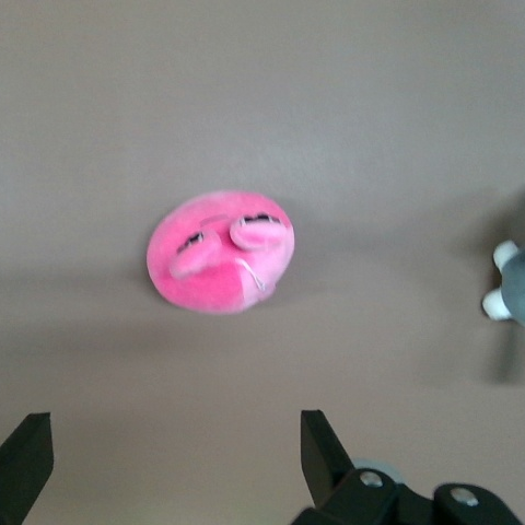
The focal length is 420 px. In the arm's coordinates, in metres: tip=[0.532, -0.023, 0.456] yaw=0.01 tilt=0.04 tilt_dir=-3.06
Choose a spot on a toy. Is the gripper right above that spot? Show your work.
Toy: at (213, 261)
Going straight down, the gripper lands at: (207, 267)
Offset right in the picture: about 0.011 m
Offset up in the picture: about 0.022 m
Picture right, in the arm's axes = (cos(yaw), sin(yaw)) = (cos(0.01), sin(0.01)) = (1.000, 0.010)
Picture up, in the arm's axes = (-sin(yaw), cos(yaw)) = (-0.010, 1.000)
Move = offset right * picture right + offset up * picture up = 0.011 * (1.000, 0.010) + 0.022 * (-0.010, 1.000) = (0.011, 0.022) m
Target = tip + move = (0.532, -0.023) + (0.011, 0.022) = (0.543, -0.001) m
Length of the move = sqrt(0.011^2 + 0.022^2) = 0.025 m
Lined up (within 0.02 m)? 0.025 >= 0.02, so no
